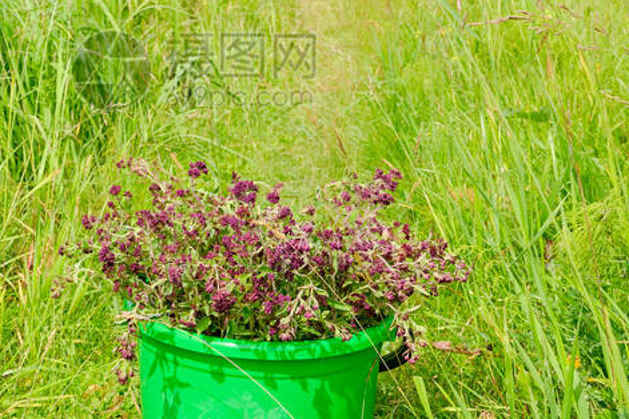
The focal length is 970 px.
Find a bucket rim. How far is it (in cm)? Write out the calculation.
Position in the image: (269, 346)
Edge pixels: (138, 335), (389, 340)
Apparent span = sqrt((389 - 138)^2 + (340 - 335)^2) = 251 px
Physical span ≈ 27.8 cm
Distance = focal length * physical span / apparent span = 970 * 27.8 / 251 = 107.4 cm
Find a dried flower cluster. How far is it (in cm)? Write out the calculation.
Position in the image: (262, 259)
Edge pixels: (82, 248), (468, 270)
Apparent span = sqrt((468 - 82)^2 + (270 - 248)^2) = 387 px
Physical span ≈ 45.4 cm
Distance = focal length * physical span / apparent span = 970 * 45.4 / 387 = 113.8 cm
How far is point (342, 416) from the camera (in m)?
1.111
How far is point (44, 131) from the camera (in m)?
1.619
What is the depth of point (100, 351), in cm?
146.5
